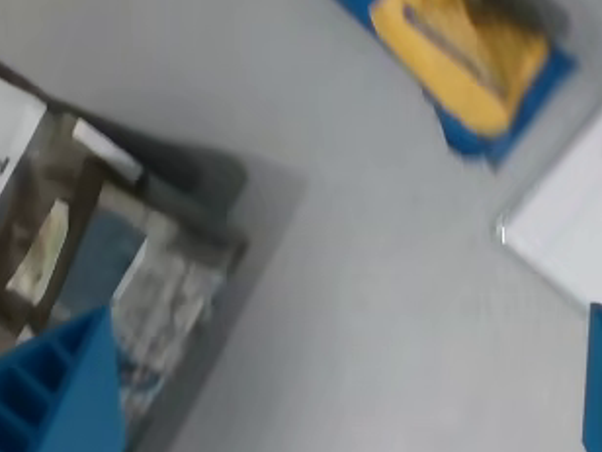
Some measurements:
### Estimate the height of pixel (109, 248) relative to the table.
Roughly 2.3 cm

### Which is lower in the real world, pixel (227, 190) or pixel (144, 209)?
Pixel (227, 190)

